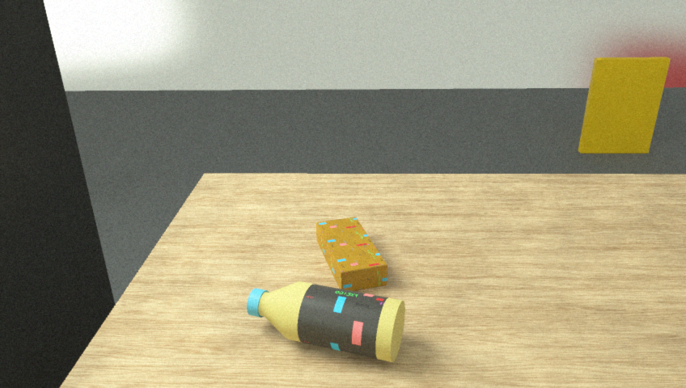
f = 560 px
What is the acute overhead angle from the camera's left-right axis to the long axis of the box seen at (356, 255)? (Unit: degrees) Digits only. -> 74
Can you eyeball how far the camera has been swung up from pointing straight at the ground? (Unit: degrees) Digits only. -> 65
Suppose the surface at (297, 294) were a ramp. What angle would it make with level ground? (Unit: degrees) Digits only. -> 19
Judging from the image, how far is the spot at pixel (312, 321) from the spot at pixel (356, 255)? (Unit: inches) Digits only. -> 6.1
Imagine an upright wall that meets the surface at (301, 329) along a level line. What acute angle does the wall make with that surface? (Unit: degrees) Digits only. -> 5
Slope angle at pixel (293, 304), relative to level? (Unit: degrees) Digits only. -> 40
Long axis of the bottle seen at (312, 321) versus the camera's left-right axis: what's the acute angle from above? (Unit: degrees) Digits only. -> 19
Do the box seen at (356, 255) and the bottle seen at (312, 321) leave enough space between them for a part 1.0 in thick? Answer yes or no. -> yes
